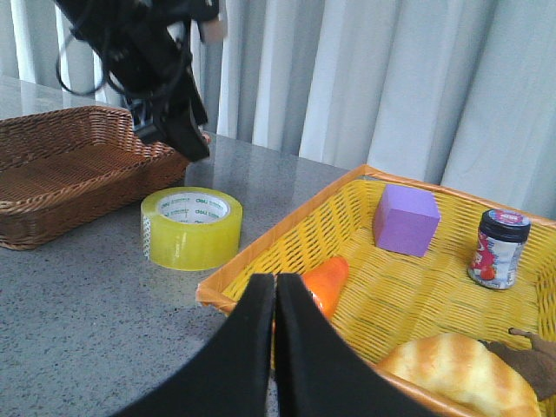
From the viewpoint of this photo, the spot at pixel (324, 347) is 3 inches away.
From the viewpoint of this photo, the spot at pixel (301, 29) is 31 inches away.
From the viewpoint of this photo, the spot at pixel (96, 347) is 13 inches away.
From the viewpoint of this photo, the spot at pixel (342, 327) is 15 inches away.
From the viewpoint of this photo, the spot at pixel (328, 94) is 30 inches away.
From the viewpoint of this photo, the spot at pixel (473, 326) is 16 inches away.
